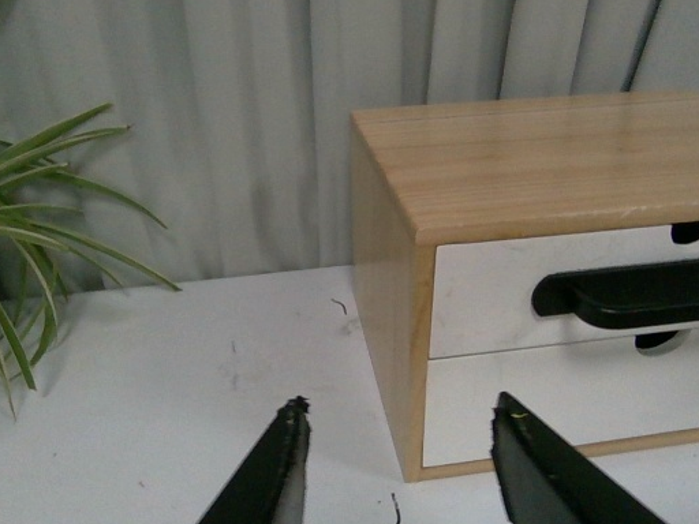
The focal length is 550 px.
Robot, is the drawer at 486,281 under 5 in from your finger tips? (Y/N)
N
